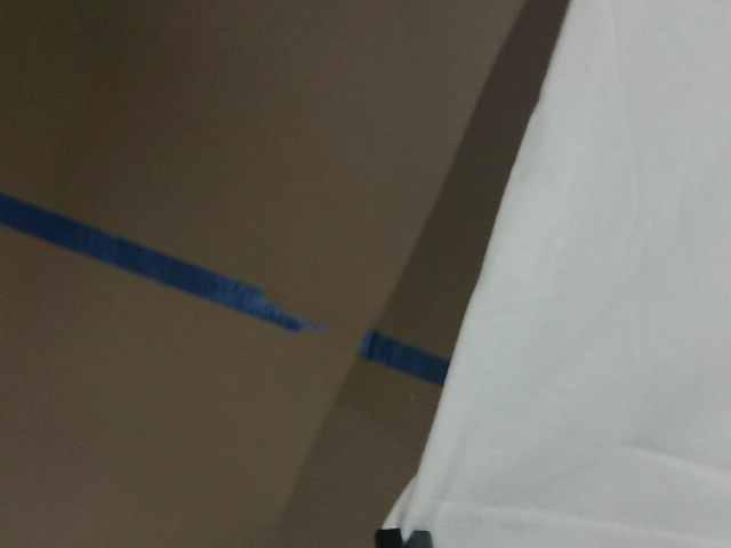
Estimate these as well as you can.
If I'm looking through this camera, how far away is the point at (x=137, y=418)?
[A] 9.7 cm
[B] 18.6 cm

B

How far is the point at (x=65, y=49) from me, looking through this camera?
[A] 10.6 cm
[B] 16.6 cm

B

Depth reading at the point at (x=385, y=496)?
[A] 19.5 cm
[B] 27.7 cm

A

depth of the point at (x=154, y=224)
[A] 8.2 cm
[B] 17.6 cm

B

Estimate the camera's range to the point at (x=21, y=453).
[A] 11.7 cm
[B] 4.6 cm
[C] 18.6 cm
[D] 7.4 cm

C

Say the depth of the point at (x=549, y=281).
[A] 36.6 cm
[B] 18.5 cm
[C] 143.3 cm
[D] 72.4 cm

B

